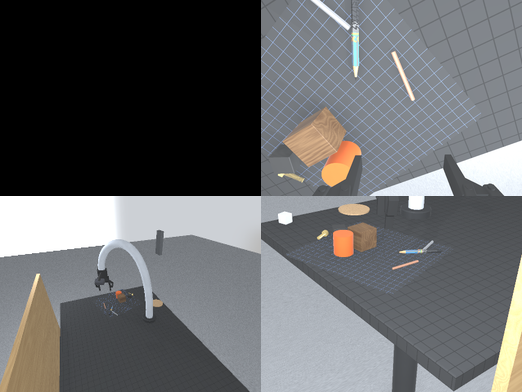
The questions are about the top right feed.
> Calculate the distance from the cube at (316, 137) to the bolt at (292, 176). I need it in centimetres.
13.0 cm.
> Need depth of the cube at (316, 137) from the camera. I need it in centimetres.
21.3 cm.
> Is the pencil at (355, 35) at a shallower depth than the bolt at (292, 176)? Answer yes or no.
Yes.
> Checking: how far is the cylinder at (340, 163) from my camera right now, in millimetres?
228 mm.
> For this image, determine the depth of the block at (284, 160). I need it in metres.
0.250 m.
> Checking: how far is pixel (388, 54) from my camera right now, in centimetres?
22.1 cm.
